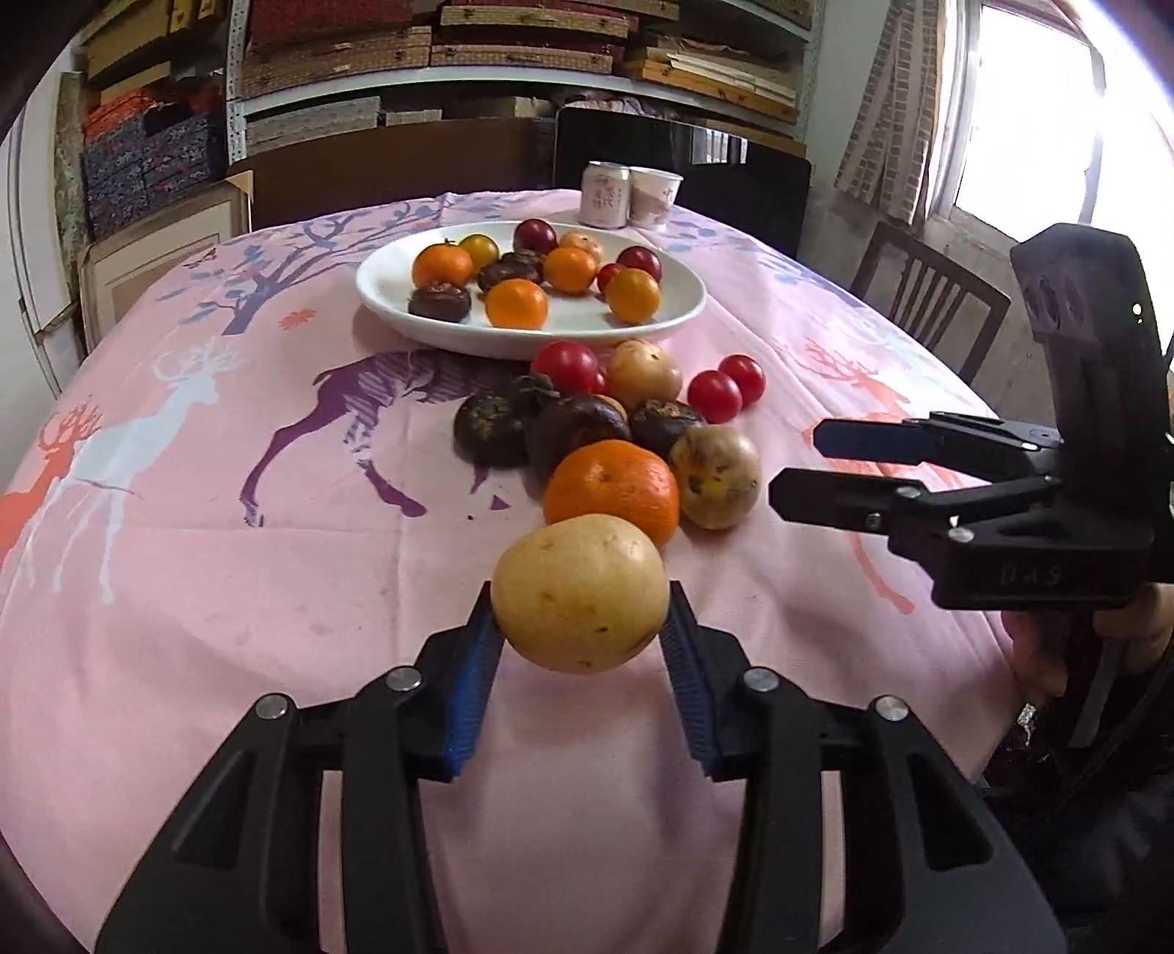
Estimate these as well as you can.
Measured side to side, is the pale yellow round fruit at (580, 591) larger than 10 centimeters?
No
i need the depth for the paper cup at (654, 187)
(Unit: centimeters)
49.9 centimeters
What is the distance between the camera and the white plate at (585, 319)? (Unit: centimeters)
29.8 centimeters
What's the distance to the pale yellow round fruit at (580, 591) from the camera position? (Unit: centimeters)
9.2 centimeters
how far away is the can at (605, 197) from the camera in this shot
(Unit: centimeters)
49.9 centimeters
